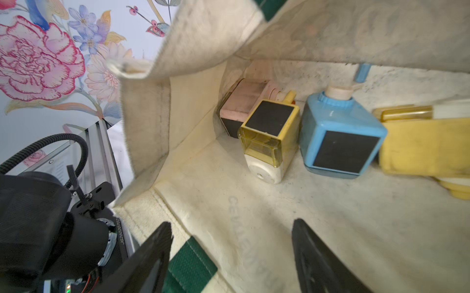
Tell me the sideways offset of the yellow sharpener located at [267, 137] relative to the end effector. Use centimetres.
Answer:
right 3.7
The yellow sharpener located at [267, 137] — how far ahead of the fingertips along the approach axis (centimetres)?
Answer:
8.8
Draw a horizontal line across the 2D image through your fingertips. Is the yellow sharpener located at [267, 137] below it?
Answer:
no
